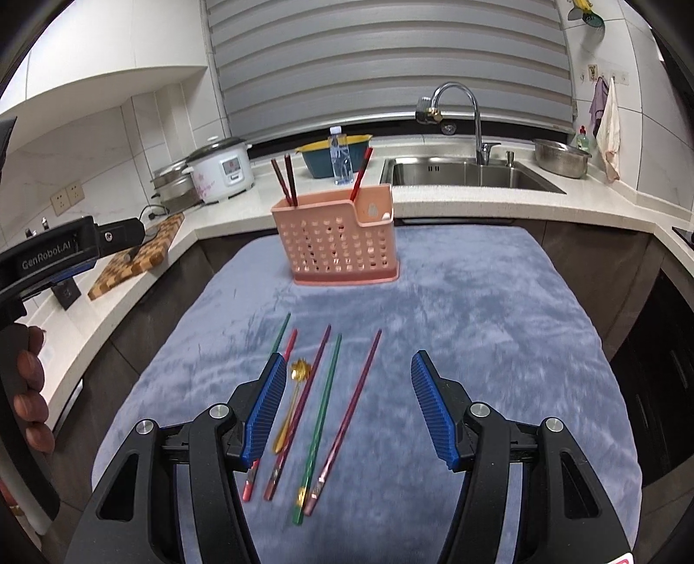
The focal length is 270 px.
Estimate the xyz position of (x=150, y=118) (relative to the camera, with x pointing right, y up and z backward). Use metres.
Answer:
(-0.959, 0.838, -0.825)

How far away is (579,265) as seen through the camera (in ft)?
1.900

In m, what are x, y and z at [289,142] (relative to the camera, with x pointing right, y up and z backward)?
(-0.283, 0.714, -1.126)

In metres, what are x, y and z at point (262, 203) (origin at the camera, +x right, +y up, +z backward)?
(-0.261, 0.266, -0.755)

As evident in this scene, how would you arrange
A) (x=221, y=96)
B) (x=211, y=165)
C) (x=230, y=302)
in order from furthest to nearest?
(x=221, y=96)
(x=211, y=165)
(x=230, y=302)

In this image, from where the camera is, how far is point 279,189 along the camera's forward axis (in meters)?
0.851

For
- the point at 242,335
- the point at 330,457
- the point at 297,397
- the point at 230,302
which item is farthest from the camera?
the point at 230,302

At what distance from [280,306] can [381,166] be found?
70.3cm

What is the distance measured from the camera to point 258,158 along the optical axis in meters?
1.189

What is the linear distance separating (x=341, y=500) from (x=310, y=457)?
54mm

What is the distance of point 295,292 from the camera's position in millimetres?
450

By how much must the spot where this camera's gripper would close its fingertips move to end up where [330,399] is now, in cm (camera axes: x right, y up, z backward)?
(-2.1, -8.1, -14.8)

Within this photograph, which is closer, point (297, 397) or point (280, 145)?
point (297, 397)

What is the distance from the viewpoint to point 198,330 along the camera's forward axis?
0.412m

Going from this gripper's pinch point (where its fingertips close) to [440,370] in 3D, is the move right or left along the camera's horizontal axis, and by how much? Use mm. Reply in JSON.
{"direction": "right", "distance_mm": 101}

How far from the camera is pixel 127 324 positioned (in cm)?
48.6

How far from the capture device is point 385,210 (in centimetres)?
40.9

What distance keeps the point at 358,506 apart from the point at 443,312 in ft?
0.851

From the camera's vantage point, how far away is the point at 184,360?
13.80 inches

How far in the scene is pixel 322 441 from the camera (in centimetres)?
23.9

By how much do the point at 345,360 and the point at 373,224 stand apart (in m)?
0.192

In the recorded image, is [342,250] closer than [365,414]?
No

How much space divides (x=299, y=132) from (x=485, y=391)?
1211 mm

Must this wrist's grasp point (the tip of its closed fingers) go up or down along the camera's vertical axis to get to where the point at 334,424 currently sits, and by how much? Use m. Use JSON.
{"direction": "down", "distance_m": 0.100}

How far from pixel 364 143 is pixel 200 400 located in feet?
2.760

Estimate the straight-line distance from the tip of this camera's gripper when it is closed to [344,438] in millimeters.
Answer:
153

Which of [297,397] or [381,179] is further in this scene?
[381,179]
